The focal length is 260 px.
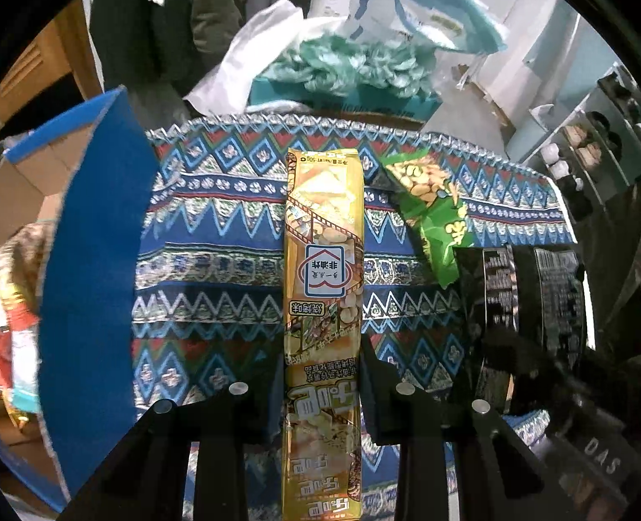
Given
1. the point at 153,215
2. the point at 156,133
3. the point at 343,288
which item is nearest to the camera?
the point at 343,288

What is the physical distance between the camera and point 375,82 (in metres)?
0.313

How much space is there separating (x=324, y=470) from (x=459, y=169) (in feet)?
1.121

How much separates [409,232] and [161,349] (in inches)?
9.81

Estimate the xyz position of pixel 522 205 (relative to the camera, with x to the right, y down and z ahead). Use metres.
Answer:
(0.313, -0.090, 0.298)

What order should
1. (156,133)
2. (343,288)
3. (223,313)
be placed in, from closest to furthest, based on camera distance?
1. (343,288)
2. (223,313)
3. (156,133)

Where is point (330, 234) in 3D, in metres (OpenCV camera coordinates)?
(0.005, -0.012, 0.119)

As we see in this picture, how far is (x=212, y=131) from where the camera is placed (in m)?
0.231

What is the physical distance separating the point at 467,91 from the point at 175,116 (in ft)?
5.434

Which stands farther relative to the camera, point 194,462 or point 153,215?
point 153,215

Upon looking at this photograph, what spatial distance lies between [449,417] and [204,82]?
0.519 m

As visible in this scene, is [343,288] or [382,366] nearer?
[382,366]

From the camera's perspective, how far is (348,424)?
99 millimetres

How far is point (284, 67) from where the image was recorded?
0.968ft

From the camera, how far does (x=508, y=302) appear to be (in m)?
0.109

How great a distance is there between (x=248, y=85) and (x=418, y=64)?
10.41 inches

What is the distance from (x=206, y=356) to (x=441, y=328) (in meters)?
0.208

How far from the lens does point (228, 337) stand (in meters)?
0.173

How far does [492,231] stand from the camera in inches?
10.84

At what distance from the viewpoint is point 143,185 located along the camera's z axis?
193mm

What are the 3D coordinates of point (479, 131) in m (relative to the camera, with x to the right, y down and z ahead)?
(0.816, -0.677, 1.007)

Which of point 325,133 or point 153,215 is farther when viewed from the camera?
point 325,133

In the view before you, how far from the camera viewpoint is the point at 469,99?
1140 millimetres
